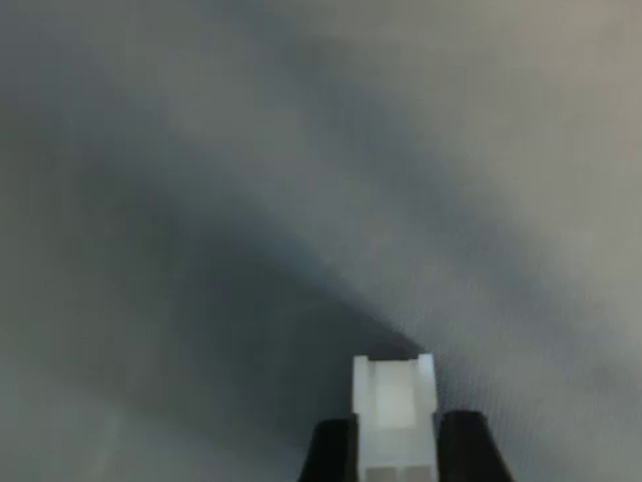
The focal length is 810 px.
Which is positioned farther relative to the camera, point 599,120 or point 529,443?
point 529,443

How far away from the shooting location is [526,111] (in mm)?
111

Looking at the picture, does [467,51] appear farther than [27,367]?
No

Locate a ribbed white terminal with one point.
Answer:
(397, 438)

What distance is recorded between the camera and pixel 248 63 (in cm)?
11.0

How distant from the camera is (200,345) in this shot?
0.417ft

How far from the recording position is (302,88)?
11.1cm

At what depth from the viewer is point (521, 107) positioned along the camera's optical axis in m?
0.111

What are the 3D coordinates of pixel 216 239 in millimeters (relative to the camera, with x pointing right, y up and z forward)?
(-15, 0, 120)

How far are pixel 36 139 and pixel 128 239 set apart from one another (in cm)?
1.9

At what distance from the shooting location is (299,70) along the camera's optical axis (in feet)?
0.362

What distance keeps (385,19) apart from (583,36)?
0.087 feet

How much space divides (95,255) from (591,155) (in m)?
0.073

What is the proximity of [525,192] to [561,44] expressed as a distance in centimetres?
2.1

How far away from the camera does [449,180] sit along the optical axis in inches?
4.53

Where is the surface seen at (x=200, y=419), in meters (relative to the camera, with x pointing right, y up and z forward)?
(-0.019, -0.029, 0.132)

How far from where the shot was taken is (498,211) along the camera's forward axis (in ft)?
0.382
